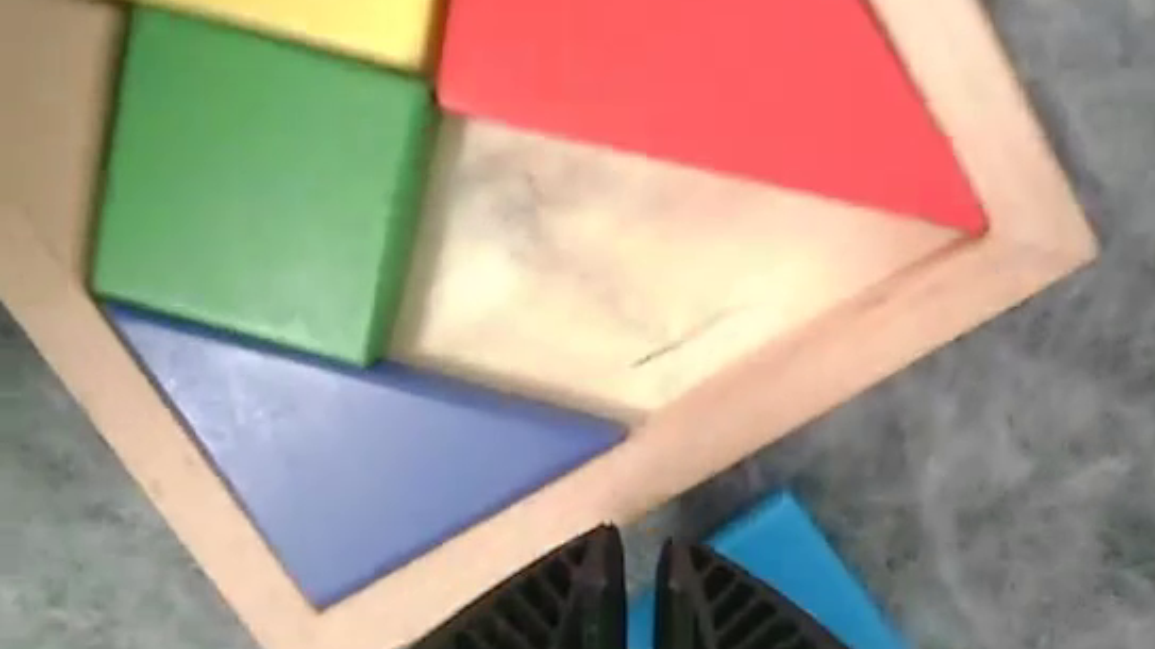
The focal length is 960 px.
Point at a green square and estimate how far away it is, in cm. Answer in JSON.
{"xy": [266, 158], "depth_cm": 11.6}
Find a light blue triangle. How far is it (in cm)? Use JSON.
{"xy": [777, 541], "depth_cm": 12.8}
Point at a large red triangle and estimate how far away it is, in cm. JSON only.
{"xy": [688, 30], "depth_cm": 11.4}
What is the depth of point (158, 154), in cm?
11.6
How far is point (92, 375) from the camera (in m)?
0.12
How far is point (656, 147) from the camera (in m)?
0.12
